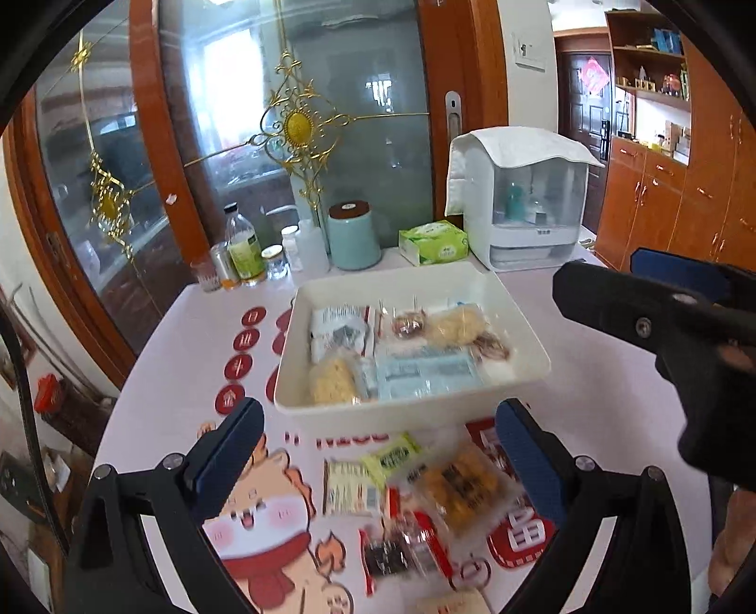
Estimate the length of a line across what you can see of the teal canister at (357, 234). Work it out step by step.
Physical size ≈ 10.0 cm
Edge pixels: (329, 240), (374, 232)
Size in the image = √((374 - 329)² + (240 - 232)²) = 46 px
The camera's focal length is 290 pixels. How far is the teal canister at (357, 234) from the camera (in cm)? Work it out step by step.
Depth = focal length · physical size / size in the image = 290 · 10.0 / 46 = 63.0 cm
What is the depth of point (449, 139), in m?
0.563
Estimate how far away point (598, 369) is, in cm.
36.0
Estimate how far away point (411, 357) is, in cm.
38.7
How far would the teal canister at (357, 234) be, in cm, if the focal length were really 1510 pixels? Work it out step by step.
Depth = focal length · physical size / size in the image = 1510 · 10.0 / 46 = 328.3 cm
